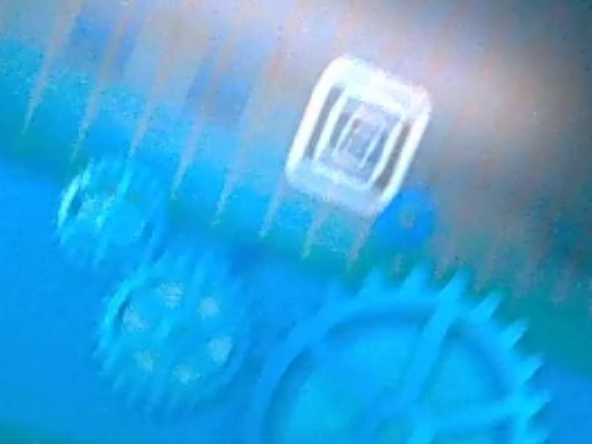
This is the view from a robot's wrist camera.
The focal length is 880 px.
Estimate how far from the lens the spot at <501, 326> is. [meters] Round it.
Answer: 0.74 meters.
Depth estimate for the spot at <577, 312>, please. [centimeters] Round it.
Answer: 75 centimeters.
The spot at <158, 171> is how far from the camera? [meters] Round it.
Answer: 0.66 meters.
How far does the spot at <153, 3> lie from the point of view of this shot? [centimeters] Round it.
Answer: 64 centimeters.
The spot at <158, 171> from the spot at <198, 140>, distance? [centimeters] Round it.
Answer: 4 centimeters.
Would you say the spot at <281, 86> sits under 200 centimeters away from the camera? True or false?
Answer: True.
